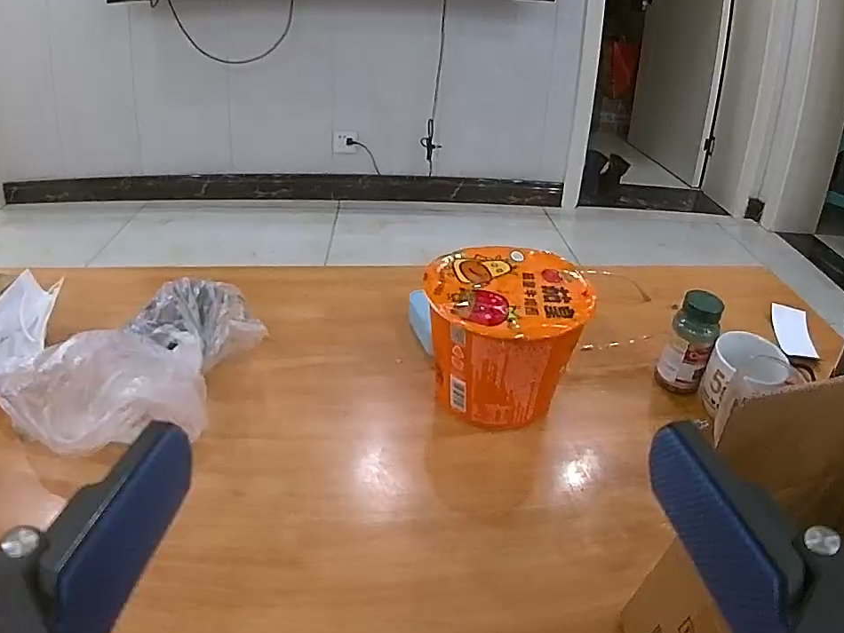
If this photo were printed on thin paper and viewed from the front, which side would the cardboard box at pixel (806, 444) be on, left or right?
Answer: right
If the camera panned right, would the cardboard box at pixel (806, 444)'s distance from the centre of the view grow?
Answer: no
